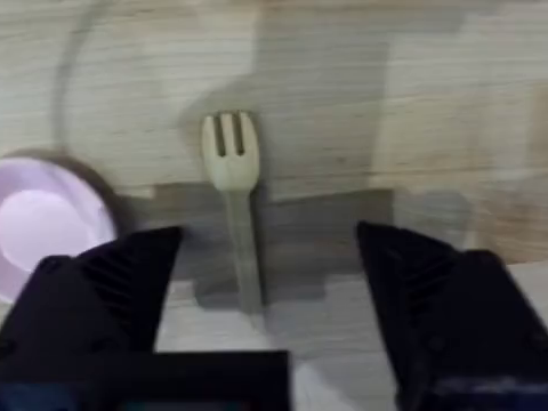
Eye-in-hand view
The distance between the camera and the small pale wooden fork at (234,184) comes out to 19.5cm.
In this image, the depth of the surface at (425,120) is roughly 19.0cm.
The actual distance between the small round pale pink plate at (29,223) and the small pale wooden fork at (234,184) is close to 9.9cm.
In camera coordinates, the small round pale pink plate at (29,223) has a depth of 19.4cm.
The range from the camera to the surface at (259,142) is 19.1cm.
